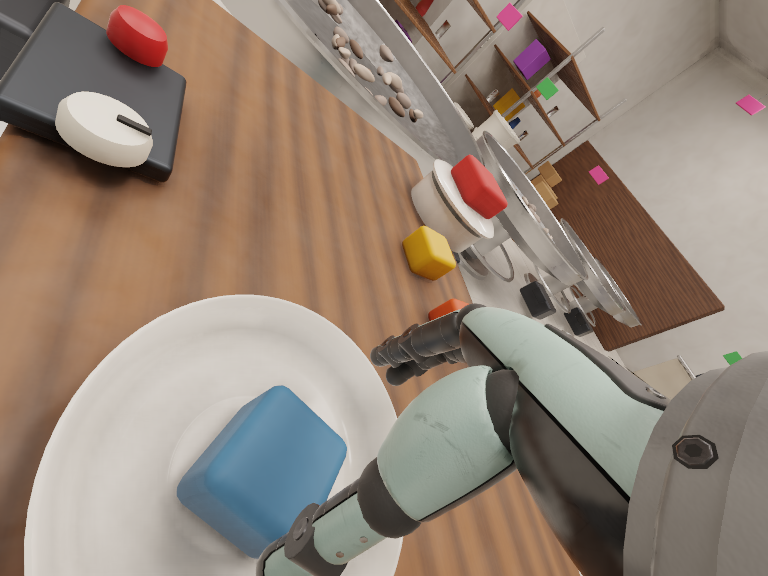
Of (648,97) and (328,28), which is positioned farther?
(648,97)

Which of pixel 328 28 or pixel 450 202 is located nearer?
pixel 450 202

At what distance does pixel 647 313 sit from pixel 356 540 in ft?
24.19

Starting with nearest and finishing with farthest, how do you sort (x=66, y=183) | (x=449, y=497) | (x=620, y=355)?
(x=449, y=497) < (x=66, y=183) < (x=620, y=355)

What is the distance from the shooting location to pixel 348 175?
1.571ft

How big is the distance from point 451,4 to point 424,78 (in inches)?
180.76

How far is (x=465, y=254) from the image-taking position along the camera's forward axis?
10.145ft

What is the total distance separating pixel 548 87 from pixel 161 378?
4.25 m

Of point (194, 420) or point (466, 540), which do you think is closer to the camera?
point (194, 420)

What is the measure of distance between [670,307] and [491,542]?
7.12m

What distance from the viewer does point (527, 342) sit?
0.08 metres

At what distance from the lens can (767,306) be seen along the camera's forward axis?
573.5 centimetres

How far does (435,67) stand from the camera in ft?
20.36

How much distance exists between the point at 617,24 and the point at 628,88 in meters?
1.76

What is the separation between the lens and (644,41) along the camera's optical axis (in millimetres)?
6634

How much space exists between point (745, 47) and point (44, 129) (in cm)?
1058.0

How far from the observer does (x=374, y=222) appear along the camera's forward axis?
18.25 inches

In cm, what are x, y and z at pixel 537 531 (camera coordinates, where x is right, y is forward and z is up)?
(17.3, 37.2, -27.5)

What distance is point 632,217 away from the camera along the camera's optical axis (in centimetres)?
628.3

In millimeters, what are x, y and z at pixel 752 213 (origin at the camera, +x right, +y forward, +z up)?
(6861, 6124, 1387)

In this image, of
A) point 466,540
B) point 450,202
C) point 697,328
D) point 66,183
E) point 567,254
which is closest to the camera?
point 66,183

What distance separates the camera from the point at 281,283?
287 mm

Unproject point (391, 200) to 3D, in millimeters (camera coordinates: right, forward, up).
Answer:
(12, 543, 145)
